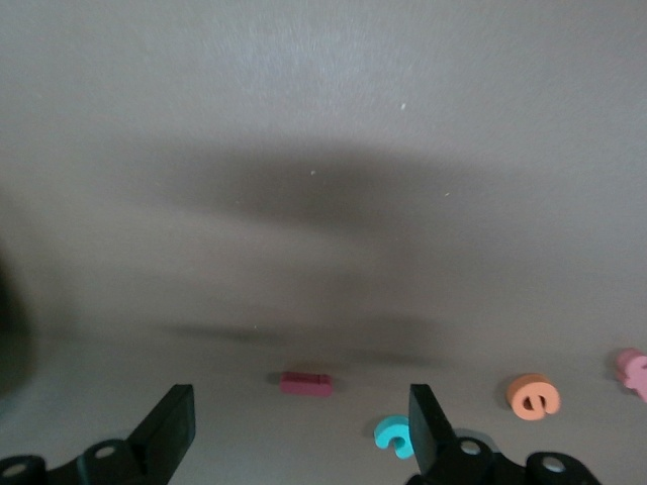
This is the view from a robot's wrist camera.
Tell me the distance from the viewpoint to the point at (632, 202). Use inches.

Estimated at 7.4 in.

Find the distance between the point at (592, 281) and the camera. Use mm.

It's 199 mm away.

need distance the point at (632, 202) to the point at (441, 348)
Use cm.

11.7 cm or so.

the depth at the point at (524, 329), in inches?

About 8.2 in.

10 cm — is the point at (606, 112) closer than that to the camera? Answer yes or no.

no

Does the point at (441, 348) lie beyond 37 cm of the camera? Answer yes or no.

no

